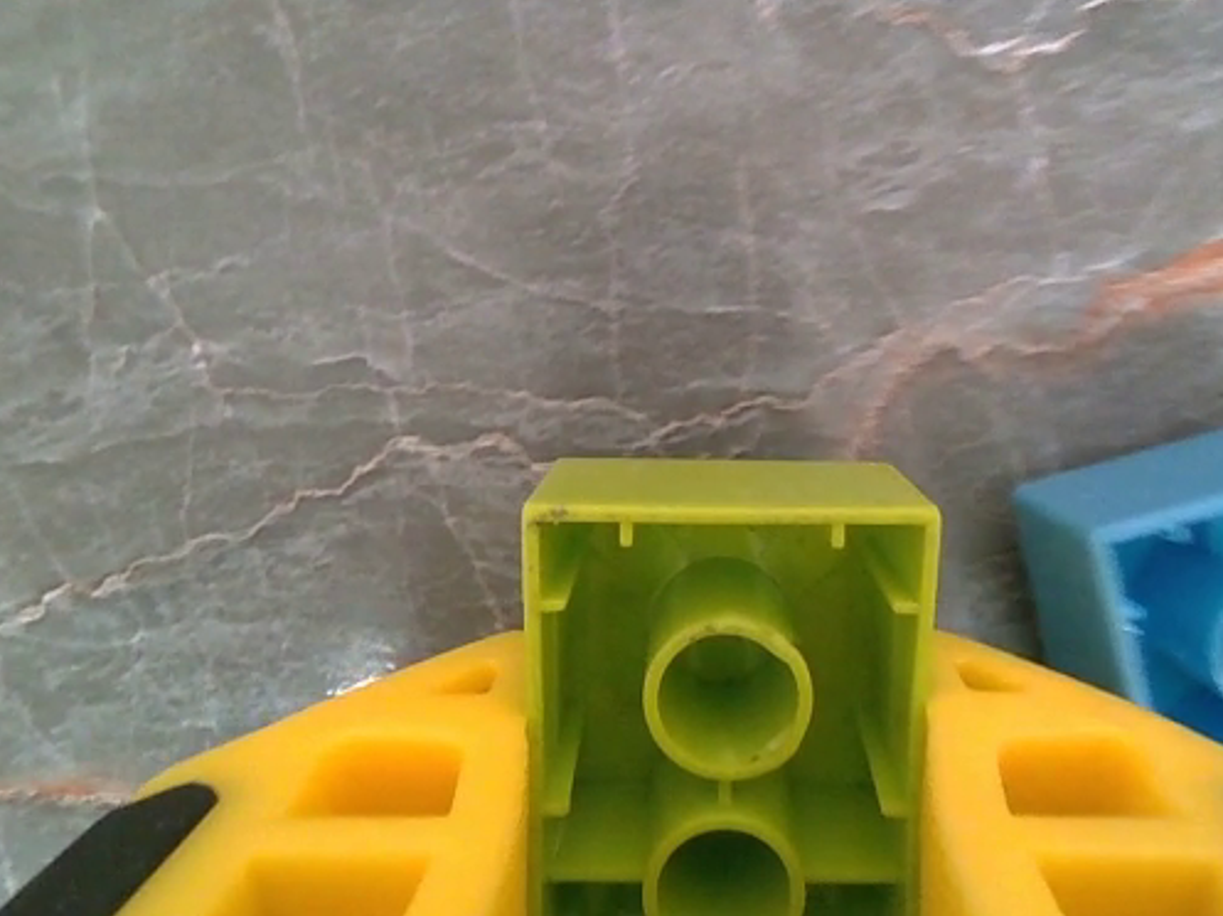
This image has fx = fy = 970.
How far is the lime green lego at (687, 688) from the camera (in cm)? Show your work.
Physical size ≈ 3.1 cm
Edge pixels: (530, 688), (926, 688)
Size in the image = 926 - 530 = 396 px
Depth = focal length * physical size / size in the image = 970 * 3.1 / 396 = 7.6 cm
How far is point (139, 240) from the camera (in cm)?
9.8
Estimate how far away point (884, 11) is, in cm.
10.2
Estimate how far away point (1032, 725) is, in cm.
7.3
